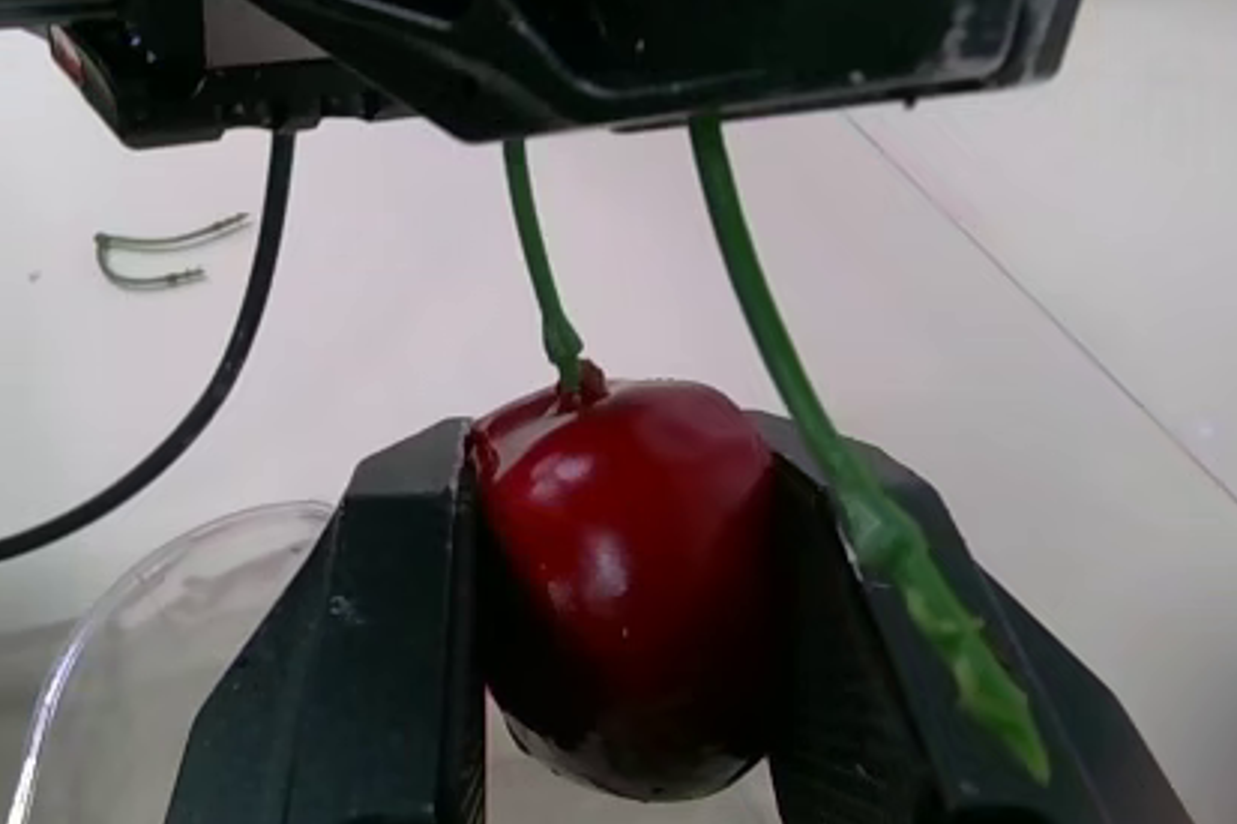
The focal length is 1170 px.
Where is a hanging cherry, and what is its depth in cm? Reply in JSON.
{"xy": [624, 591], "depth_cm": 7.4}
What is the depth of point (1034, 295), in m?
0.354
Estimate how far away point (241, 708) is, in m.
0.064
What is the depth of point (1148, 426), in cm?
31.8
